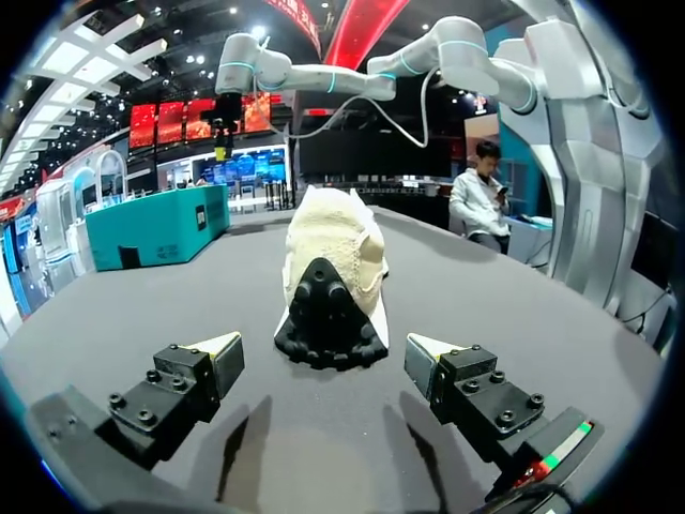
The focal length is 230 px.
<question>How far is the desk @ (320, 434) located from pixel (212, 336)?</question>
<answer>13.8 cm</answer>
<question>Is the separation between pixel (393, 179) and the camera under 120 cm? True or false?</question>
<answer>false</answer>
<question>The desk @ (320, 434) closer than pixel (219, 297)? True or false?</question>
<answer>true</answer>
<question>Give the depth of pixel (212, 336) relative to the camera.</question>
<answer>18.2 cm</answer>
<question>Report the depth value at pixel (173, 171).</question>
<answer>403.3 cm</answer>
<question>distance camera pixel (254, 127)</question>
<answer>460.8 cm</answer>
